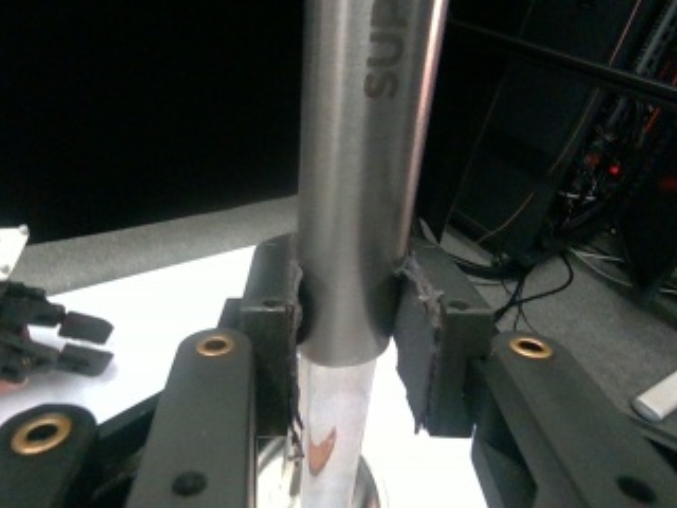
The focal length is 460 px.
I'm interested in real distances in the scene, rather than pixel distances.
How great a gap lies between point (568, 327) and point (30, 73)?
1.686m

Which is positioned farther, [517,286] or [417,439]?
[517,286]

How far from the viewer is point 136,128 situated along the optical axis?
3.976ft

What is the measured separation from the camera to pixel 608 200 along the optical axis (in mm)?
1829

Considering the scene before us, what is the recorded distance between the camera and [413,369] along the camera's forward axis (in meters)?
0.086

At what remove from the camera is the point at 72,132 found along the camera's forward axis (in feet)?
3.679

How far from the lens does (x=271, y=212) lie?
1.667m

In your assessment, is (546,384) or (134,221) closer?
(546,384)

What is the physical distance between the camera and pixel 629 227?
183.1 centimetres

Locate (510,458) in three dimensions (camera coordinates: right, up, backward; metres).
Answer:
(0.024, -0.029, -0.067)

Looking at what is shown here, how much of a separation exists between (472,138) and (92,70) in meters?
1.027

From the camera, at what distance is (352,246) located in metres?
0.086

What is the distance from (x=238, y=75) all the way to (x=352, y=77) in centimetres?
136.1

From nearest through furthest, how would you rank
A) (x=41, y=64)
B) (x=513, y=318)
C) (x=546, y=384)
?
1. (x=546, y=384)
2. (x=41, y=64)
3. (x=513, y=318)

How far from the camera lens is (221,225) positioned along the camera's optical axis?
5.138ft

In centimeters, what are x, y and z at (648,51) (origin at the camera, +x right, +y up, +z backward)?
(100.2, 65.7, -157.6)

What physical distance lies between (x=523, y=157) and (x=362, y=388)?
1.575m

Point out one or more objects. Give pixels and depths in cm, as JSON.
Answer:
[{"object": "steel utensil handle", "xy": [358, 180], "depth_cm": 8.0}]
